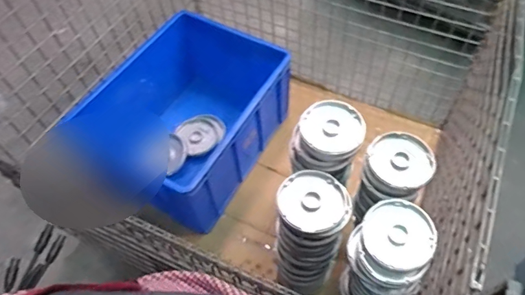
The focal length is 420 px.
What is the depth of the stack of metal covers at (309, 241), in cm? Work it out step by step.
Edge pixels: (325, 173), (283, 286)
Real size ≈ 29.0 cm
Size in the image = sqrt((325 - 283)^2 + (286 - 173)^2) = 121 px
Depth = focal length * real size / size in the image = 420 * 29.0 / 121 = 100.7 cm
